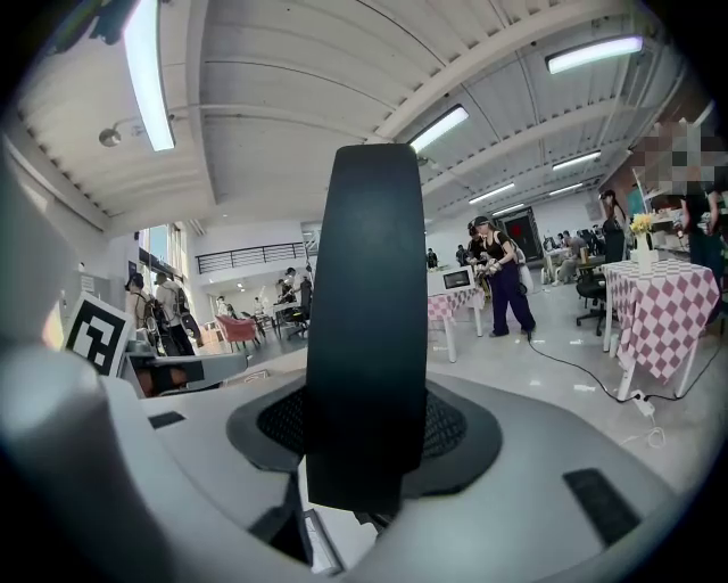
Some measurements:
Operator: Which object lies further away from the lens, the spot at [448, 159] or the spot at [504, 248]?
Robot: The spot at [448, 159].
Operator: When you look at this picture and think about how far things are from the camera, which would you say is nearer, the spot at [291, 173] or the spot at [421, 174]?
Robot: The spot at [291, 173].
Operator: The spot at [421, 174] from the spot at [291, 173], distance in cm?
Robot: 246cm.
